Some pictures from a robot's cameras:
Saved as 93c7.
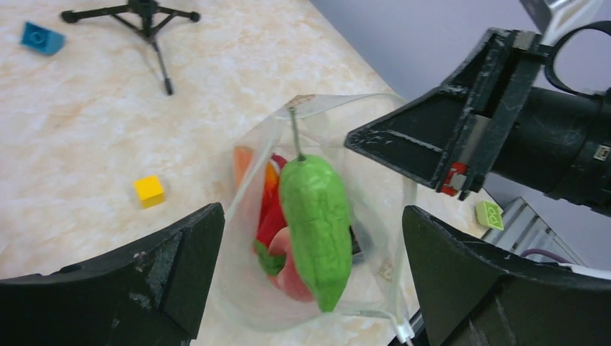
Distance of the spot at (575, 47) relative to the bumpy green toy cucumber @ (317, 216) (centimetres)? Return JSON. {"answer_cm": 51.7}
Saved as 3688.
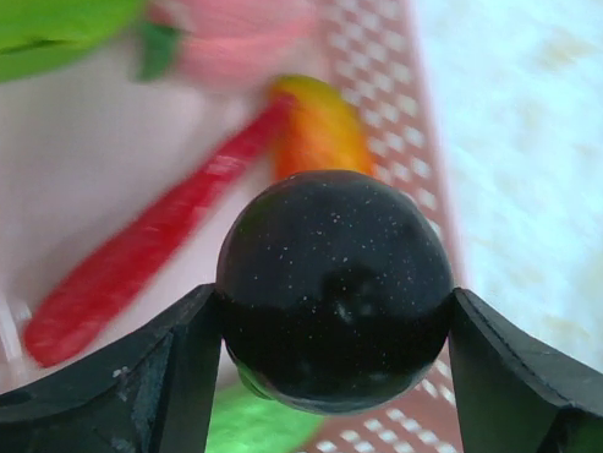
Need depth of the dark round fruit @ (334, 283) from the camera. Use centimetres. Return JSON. {"answer_cm": 11.7}
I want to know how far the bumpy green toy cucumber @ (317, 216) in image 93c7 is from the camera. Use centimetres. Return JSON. {"answer_cm": 19.0}
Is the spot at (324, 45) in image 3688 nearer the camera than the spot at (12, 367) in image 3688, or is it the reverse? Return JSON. {"answer": "spot at (12, 367) in image 3688"}
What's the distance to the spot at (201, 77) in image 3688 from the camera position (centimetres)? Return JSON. {"answer_cm": 23.9}
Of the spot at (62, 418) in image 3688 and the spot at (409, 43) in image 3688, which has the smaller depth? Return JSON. {"answer": "spot at (62, 418) in image 3688"}
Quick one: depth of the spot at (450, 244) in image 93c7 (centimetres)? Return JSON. {"answer_cm": 9.6}
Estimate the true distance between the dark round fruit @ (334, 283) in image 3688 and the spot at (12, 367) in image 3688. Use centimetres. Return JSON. {"answer_cm": 20.1}
